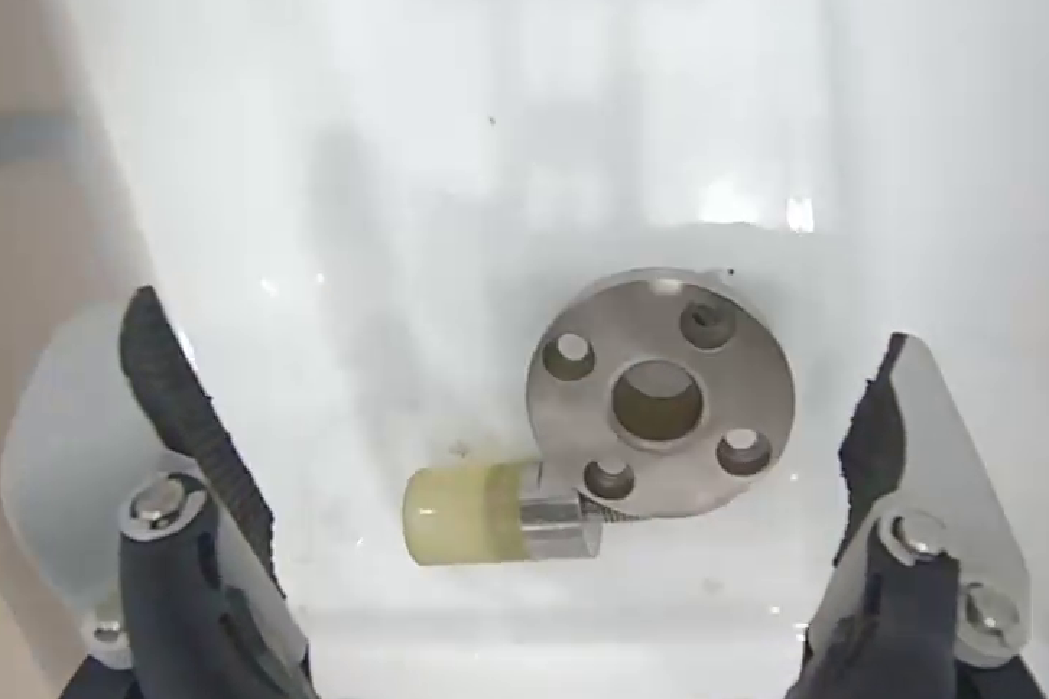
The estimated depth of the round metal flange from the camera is 0.149m.
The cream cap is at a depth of 0.170m.
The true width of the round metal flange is 0.056m.
